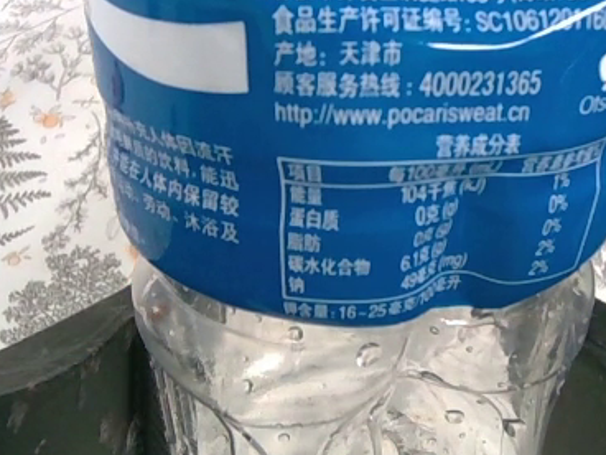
### From this vantage point, how far off is pixel (107,216), in cm? Reply in plain English.
That's 48.1 cm.

### Could you estimate how far pixel (7,79) is from the camera, in cm? Reply in plain English.
I'd say 54.5 cm.

### in the picture how much farther away pixel (149,370) is than pixel (468,177)
(Unit: cm) Reply in plain English.
My estimate is 4.2 cm.

### Is pixel (22,302) nearer to the point the photo was taken from than pixel (343,361)? Write 1 for yes and 0 for no.
0

### I'd like the distance from the camera to pixel (41,81). (Unit: cm) Reply in plain English.
Looks like 54.6 cm.

### Estimate, in the real 3D scene, the distance from pixel (41,81) to pixel (468,177). (Unit: cm) Reply in plain English.
Around 55.1 cm, point to point.

